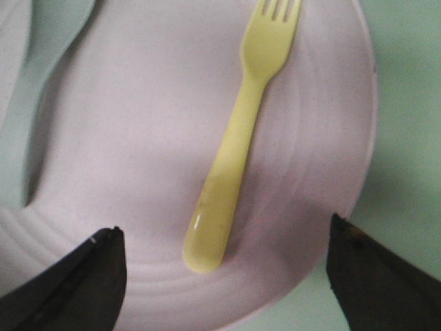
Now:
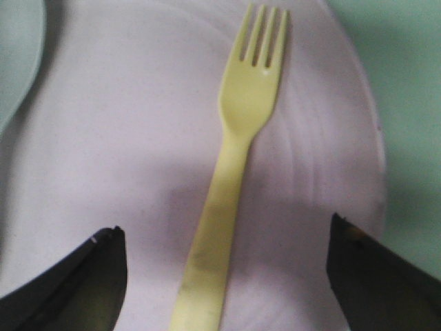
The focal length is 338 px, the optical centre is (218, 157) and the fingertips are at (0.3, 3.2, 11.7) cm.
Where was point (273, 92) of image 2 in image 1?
[288, 44]
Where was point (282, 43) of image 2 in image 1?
[299, 3]
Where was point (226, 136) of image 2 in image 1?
[245, 77]
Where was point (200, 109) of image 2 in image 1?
[224, 56]
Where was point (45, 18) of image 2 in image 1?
out of view
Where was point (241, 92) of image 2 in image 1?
[261, 40]
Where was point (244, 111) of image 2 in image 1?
[262, 57]
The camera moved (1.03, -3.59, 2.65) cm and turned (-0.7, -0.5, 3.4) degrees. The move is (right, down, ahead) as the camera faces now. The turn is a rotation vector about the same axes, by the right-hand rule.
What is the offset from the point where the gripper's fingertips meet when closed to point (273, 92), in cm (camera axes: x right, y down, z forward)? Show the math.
In image 1: (288, 44)
Lens distortion: small
With the camera's turn undone = (288, 44) rotated by (0.7, 0.5, -3.4) degrees = (284, 35)
Parallax in y = 35 - 92 = -57 px
Pixels from centre = 35 - 157 = -122 px
Depth = (focal length · move down - pixels from centre · move ahead) / parallax = (338 · (-3.59) - (-122) · 2.65) / (-57) = (-1213.42 - (-323.3)) / (-57) = -890.12 / (-57) = 15.6 cm
Right of the camera = (x - centre x) · depth / focal length = (273 - 218) · 15.6 / 338 = 2.5 cm
Down from the camera = (y - centre y) · depth / focal length = (92 - 157) · 15.6 / 338 = -3.0 cm
Offset = (right, down, depth) - fingertips = (2.5, -3.0, 15.6) - (0.3, 3.2, 11.7) = (2.2, -6.2, 3.9) cm
Is that point where the fingertips would close? no
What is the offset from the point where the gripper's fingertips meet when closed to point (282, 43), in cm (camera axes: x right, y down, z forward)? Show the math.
In image 1: (299, 3)
Lens distortion: small
With the camera's turn undone = (299, 3) rotated by (0.7, 0.5, -3.4) degrees = (293, -7)
Parallax in y = -7 - 43 = -50 px
Pixels from centre = -7 - 157 = -164 px
Depth = (focal length · move down - pixels from centre · move ahead) / parallax = (338 · (-3.59) - (-164) · 2.65) / (-50) = (-1213.42 - (-434.6)) / (-50) = -778.82 / (-50) = 15.6 cm
Right of the camera = (x - centre x) · depth / focal length = (282 - 218) · 15.6 / 338 = 3.0 cm
Down from the camera = (y - centre y) · depth / focal length = (43 - 157) · 15.6 / 338 = -5.3 cm
Offset = (right, down, depth) - fingertips = (3.0, -5.3, 15.6) - (0.3, 3.2, 11.7) = (2.7, -8.5, 3.9) cm
Is that point where the fingertips would close? no
